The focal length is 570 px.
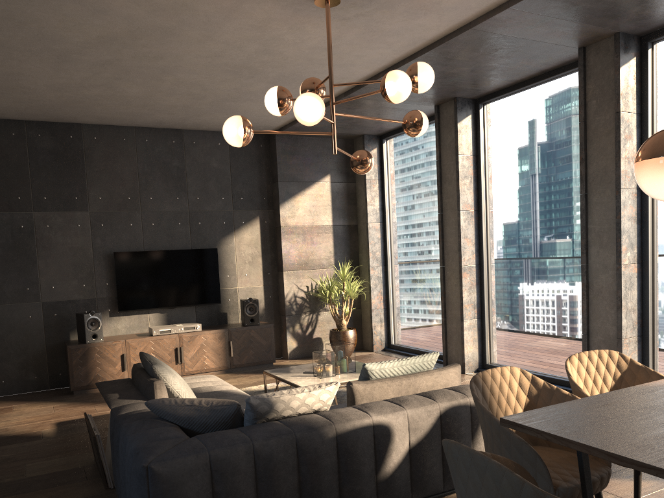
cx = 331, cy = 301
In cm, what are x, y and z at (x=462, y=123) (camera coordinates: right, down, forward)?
(141, -192, 617)

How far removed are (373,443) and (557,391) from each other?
918 millimetres

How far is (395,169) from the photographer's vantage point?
25.4 feet

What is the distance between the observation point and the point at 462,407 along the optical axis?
313 cm

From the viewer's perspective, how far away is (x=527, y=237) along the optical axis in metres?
5.80

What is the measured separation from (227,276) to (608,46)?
16.3ft

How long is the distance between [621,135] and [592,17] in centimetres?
92

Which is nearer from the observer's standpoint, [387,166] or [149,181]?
[149,181]

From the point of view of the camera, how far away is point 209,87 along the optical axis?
18.1 ft

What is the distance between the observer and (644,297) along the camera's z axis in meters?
4.70

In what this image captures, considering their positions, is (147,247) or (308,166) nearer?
(147,247)

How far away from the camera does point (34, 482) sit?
3776 mm

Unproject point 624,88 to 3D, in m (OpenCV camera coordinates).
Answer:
(2.29, -1.67, 4.49)

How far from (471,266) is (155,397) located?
4002mm

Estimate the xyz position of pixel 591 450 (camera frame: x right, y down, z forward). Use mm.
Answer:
(801, 462, 1771)

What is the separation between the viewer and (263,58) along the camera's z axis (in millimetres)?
4771

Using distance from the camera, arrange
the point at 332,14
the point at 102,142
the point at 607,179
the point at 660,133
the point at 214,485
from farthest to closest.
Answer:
1. the point at 102,142
2. the point at 607,179
3. the point at 332,14
4. the point at 214,485
5. the point at 660,133

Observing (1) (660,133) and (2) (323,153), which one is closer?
(1) (660,133)

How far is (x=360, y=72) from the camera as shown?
527 centimetres

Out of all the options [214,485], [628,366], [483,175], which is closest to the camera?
[214,485]

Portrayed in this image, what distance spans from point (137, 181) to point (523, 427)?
6.11 metres

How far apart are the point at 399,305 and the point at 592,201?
11.4 feet

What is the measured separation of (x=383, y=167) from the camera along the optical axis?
7.91 metres
